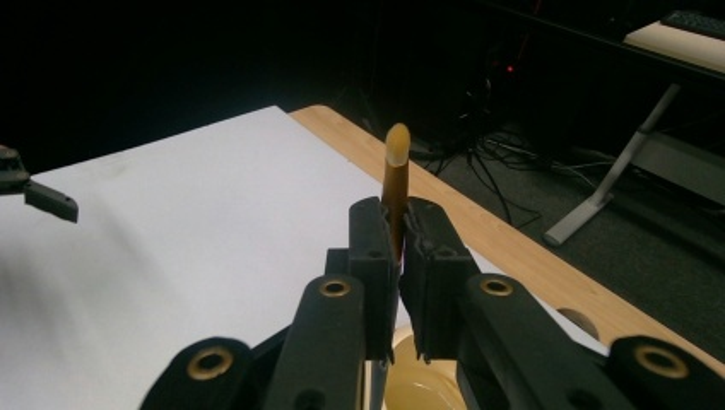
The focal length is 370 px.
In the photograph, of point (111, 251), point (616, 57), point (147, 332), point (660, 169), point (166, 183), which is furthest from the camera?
point (660, 169)

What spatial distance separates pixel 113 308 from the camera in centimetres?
34.0

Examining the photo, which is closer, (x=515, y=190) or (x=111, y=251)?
(x=111, y=251)

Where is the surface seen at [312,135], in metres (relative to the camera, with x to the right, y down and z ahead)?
(-0.078, -0.108, 0.585)

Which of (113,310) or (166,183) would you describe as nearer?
(113,310)

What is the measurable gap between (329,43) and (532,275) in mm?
1156

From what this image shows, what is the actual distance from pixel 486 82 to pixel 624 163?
2.235 feet

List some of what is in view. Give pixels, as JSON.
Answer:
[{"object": "stick", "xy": [395, 183]}]

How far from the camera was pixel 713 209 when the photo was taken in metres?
1.61

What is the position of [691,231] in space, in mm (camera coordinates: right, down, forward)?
(1399, 114, 1565)

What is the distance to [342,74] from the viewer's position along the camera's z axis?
150.4 cm

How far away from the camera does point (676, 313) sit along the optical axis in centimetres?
123.5

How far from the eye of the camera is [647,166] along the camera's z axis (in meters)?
1.41

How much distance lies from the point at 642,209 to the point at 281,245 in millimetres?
1813

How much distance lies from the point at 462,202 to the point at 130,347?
16.69 inches

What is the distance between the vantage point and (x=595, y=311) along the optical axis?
16.36 inches

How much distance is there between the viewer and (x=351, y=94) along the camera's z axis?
160.0 cm

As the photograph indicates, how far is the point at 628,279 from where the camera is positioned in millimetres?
1328
